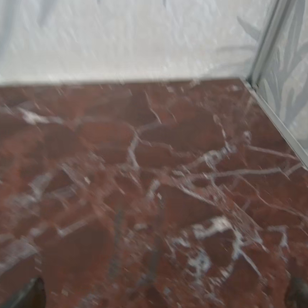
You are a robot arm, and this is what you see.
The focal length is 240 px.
please estimate depth for the surface at (9, 90)
Answer in inches. A rough figure will do.
Answer:
18 in
Where along the depth axis is the surface at (117, 297), counting from the camera, in inches? A rough figure will do.
Answer:
10 in
How much extra distance from the camera does the surface at (82, 74) have compared with the surface at (202, 297), in inches? A rough figure will do.
Answer:
10 in
Work out how far the surface at (196, 61) is from the camera's viewpoint. Answer in inches. A rough figure will do.
Answer:
22 in
What's the depth to the surface at (64, 192), in inches? A rough figure will do.
Answer:
13 in
So how far away from us is the surface at (286, 92) in this picture, in inches? A rough figure will do.
Answer:
20 in
